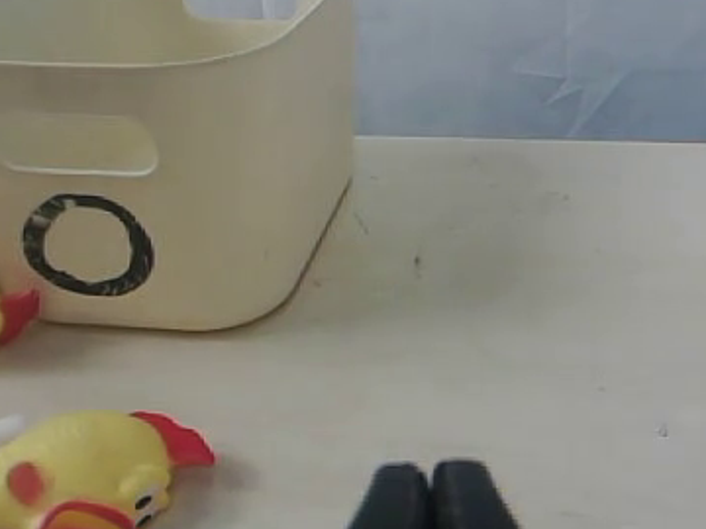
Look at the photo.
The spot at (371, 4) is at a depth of 79.0 centimetres.
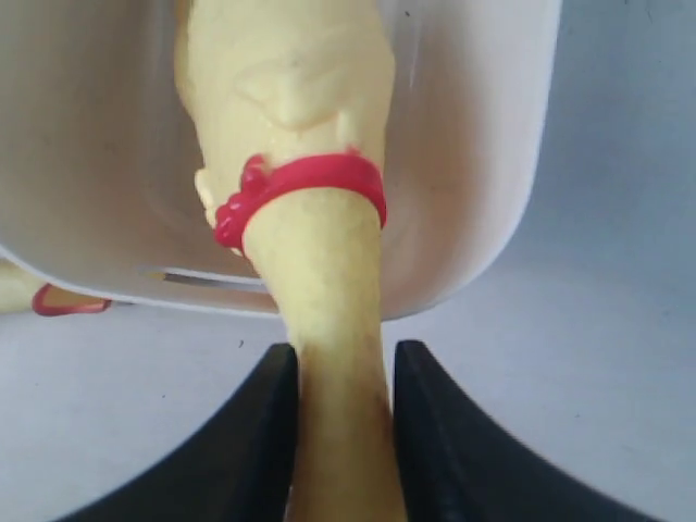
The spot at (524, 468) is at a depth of 7.0 centimetres.
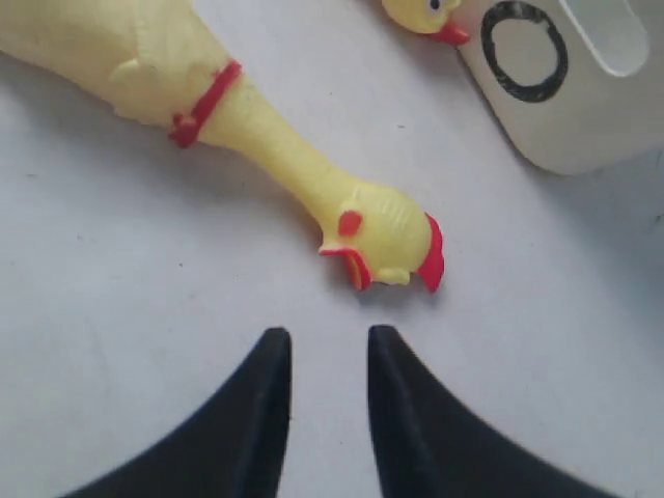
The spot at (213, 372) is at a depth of 26.0 centimetres.
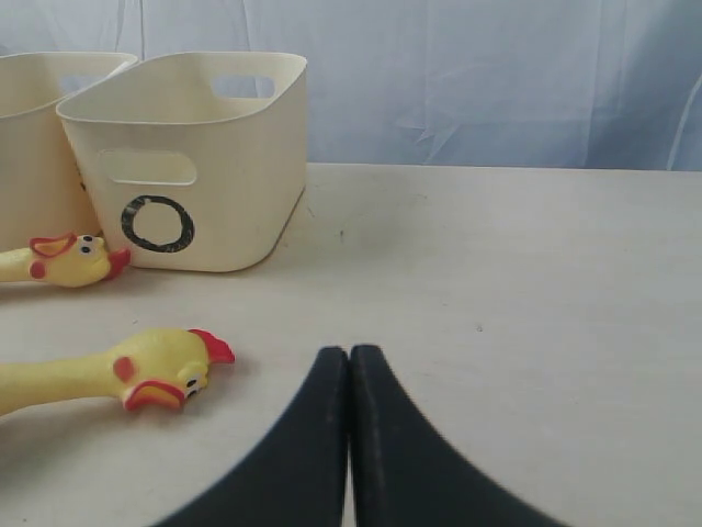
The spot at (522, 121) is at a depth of 75.4 centimetres.
